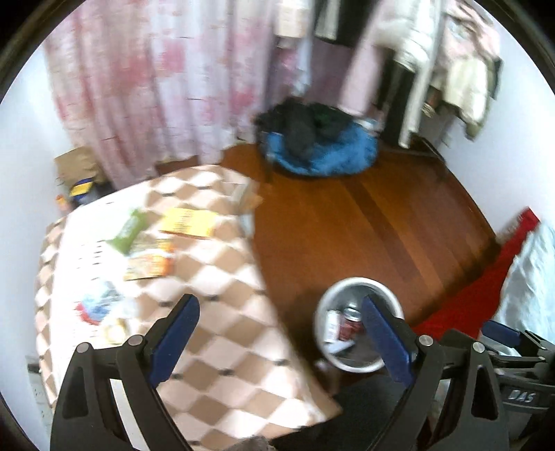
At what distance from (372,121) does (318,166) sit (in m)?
0.420

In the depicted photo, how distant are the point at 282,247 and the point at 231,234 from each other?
50.9 cm

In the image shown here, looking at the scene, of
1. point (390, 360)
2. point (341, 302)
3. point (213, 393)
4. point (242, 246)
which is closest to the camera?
point (390, 360)

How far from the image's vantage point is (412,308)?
76.4 centimetres

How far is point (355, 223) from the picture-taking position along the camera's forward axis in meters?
0.970

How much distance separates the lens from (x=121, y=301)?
11.21 inches

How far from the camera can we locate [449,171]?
131.1cm

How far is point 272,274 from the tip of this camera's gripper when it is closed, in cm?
68.7

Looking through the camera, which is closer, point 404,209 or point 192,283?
point 192,283

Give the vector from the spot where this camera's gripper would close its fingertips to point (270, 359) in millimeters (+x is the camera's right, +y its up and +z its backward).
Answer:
(-13, -147, -143)

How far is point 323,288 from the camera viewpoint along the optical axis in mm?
795

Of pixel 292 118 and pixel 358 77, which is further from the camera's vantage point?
pixel 292 118

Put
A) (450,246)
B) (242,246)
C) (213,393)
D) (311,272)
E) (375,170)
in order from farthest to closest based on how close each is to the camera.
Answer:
(375,170) > (450,246) > (311,272) > (242,246) > (213,393)

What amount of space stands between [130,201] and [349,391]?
2.002ft

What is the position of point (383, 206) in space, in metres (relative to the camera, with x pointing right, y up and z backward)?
(0.569, 0.154, -1.052)

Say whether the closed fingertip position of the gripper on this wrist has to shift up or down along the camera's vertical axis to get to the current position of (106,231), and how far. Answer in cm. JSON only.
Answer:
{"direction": "up", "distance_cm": 4.3}

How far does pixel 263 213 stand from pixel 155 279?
0.675 m

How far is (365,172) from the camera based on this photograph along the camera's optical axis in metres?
1.183

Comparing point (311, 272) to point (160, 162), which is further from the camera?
point (160, 162)

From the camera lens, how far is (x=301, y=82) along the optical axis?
2.713ft

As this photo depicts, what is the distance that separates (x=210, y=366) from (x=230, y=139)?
120.7 centimetres

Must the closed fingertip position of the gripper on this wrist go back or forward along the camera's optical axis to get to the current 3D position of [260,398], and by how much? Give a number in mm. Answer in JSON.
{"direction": "forward", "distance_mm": 109}

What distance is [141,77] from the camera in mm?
553

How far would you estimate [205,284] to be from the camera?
0.323m

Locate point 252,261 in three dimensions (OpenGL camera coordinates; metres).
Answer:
(-0.047, -0.046, -0.366)

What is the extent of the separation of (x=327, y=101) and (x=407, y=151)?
0.674 meters

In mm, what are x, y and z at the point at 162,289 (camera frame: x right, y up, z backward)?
(-194, -91, -309)
